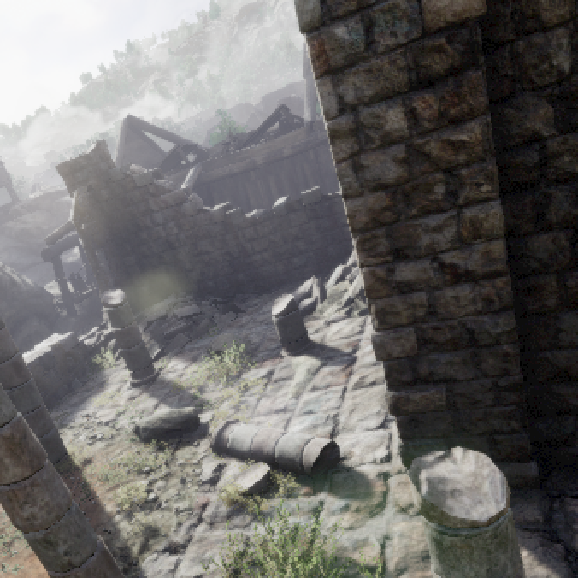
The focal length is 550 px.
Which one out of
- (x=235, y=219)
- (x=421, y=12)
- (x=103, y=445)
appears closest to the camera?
(x=421, y=12)

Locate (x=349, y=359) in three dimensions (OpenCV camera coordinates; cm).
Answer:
(107, 137, 1044)

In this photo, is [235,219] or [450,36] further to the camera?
[235,219]

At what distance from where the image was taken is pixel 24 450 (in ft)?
13.7

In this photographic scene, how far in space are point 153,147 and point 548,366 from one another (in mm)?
26763

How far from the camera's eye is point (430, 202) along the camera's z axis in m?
5.33

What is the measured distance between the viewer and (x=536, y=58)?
16.7 feet

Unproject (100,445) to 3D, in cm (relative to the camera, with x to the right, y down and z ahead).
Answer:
(-368, 305, 995)

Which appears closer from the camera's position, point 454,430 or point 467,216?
point 467,216

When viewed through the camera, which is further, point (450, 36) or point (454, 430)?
point (454, 430)

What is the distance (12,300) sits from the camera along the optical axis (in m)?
19.9

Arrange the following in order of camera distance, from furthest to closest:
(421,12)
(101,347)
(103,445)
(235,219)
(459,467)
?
(235,219) → (101,347) → (103,445) → (421,12) → (459,467)

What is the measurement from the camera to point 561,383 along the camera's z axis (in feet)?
20.1

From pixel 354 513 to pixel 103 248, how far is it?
12.3 meters

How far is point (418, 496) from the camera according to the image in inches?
137

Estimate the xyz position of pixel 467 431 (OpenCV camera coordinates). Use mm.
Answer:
(1894, 1586, 6193)

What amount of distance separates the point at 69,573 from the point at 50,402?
912 cm

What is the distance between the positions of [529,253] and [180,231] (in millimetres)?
12567

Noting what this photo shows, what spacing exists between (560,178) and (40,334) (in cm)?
1944

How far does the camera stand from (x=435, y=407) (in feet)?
20.2

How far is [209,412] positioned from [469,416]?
5.37 m

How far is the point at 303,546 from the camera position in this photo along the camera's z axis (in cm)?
575

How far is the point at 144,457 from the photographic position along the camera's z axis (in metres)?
9.06
